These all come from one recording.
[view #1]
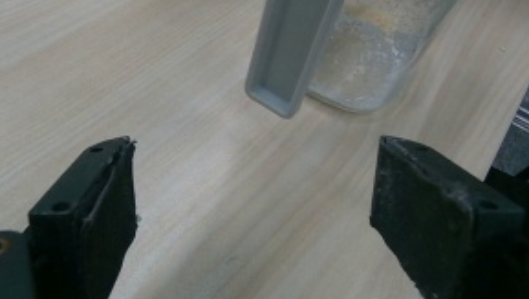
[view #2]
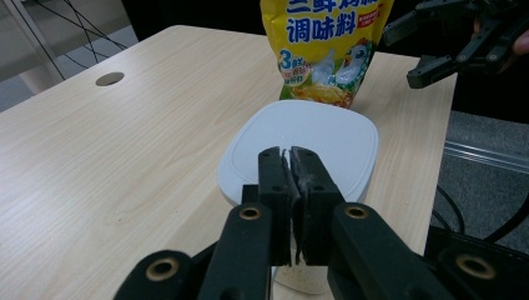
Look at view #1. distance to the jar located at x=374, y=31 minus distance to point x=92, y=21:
-3.9 cm
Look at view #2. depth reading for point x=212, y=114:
37.3 cm
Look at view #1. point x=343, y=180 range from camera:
16.7 cm
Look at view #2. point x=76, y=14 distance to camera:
141.9 cm
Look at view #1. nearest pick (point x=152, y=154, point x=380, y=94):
Point x=152, y=154
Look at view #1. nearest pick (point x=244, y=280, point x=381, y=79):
Point x=244, y=280
